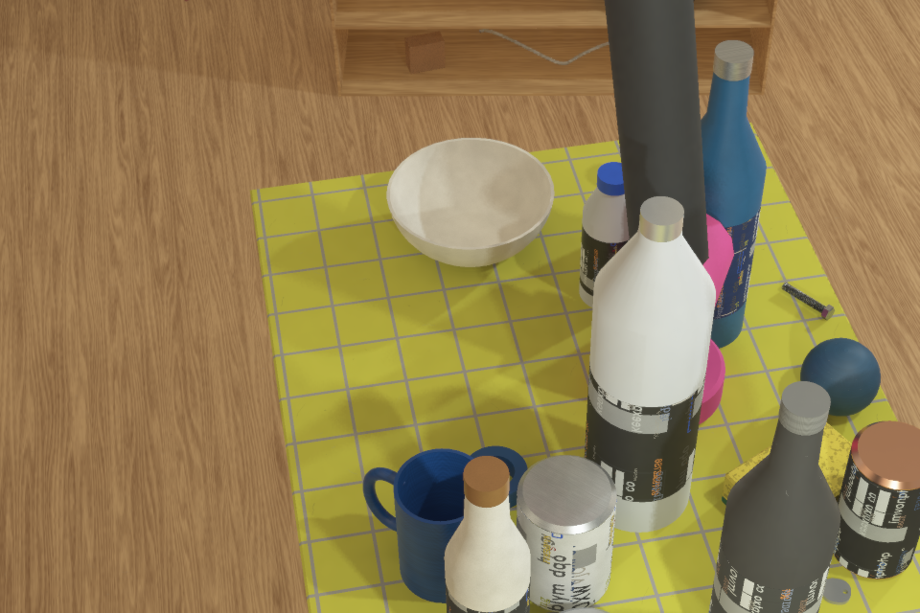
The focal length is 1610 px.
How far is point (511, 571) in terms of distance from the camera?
1096mm

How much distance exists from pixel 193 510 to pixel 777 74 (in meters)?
1.443

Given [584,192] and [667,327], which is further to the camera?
[584,192]

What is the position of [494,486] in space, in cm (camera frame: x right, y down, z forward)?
(2.3, 11.7, 104.5)

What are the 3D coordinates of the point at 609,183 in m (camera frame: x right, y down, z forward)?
(0.128, -0.106, 1.379)

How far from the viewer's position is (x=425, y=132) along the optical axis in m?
3.002

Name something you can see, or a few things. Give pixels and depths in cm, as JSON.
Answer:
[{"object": "can", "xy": [567, 531], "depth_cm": 117.0}]

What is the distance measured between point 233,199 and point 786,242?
5.032 feet

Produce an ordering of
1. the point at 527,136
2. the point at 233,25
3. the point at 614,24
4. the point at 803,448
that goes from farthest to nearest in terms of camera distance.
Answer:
the point at 233,25, the point at 527,136, the point at 614,24, the point at 803,448

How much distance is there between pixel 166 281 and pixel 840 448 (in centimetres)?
165.0

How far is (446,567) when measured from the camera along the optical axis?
111.3 cm

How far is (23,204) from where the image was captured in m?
2.884

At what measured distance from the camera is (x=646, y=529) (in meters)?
1.297

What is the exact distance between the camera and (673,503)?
1286 millimetres

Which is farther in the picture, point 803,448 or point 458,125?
point 458,125

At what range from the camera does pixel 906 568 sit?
1.264m

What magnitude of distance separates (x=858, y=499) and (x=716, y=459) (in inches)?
6.54

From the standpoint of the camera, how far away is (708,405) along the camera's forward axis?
136.3cm
